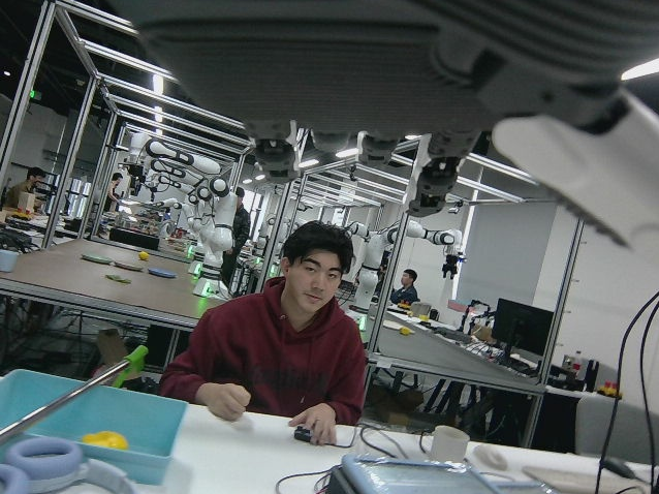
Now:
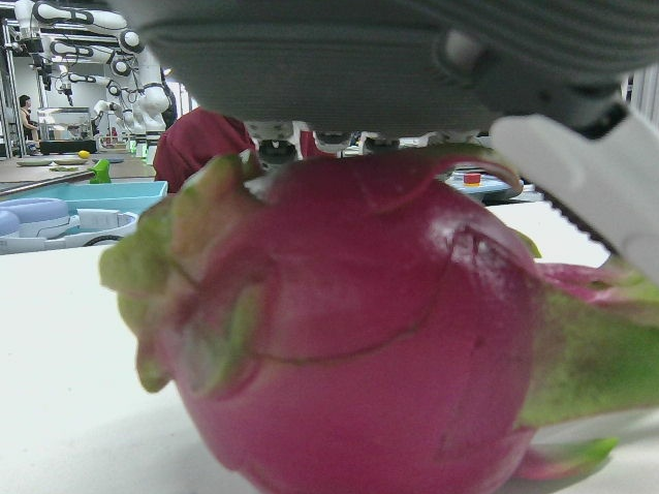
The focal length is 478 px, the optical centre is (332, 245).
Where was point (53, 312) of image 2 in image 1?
out of view
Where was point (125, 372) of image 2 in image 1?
out of view
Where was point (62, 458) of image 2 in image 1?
out of view
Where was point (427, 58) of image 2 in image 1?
on the gripper
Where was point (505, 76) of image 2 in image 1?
on the gripper
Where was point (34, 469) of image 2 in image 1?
out of view
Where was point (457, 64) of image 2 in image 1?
on the gripper
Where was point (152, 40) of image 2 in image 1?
on the gripper
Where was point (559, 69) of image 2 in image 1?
on the gripper
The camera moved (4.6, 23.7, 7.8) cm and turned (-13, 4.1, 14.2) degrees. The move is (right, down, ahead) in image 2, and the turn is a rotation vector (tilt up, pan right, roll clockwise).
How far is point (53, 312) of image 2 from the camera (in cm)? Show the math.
Same point in image 1: out of view, so can't triangulate
Depth ≈ 30.8 cm
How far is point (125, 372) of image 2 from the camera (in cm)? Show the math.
Same point in image 1: out of view, so can't triangulate
Depth ≈ 23.1 cm
